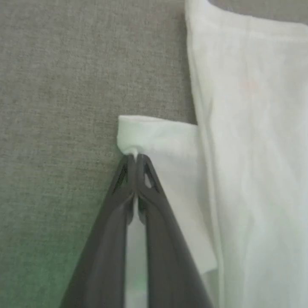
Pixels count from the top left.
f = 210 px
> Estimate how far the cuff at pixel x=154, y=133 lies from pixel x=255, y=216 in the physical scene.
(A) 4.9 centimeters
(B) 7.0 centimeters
B
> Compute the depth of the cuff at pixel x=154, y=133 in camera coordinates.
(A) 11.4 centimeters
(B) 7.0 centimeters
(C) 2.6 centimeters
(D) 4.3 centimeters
A
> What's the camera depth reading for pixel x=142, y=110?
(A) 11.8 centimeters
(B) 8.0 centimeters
A
